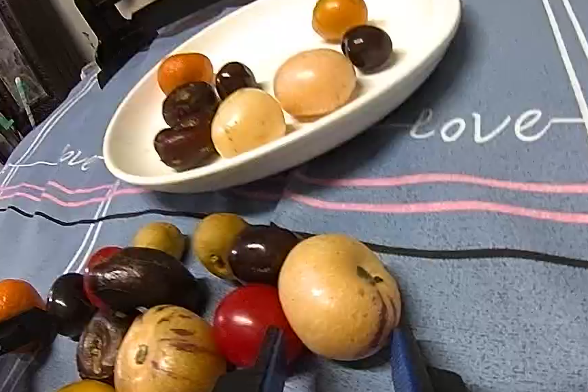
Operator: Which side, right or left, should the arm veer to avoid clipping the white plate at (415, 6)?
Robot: left
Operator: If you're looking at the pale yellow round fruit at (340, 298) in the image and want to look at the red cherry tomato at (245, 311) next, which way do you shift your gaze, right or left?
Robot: left
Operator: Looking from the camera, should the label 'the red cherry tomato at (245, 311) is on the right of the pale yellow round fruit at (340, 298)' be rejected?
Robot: yes
